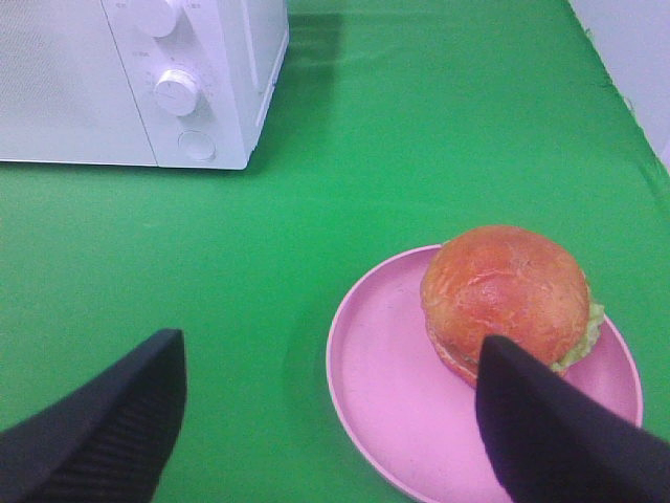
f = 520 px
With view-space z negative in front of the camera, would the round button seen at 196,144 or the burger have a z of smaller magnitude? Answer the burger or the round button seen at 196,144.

The burger.

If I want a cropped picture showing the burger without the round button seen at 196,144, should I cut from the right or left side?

Left.

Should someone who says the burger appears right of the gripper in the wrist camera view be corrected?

No.

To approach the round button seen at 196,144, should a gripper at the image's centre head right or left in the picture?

Left.

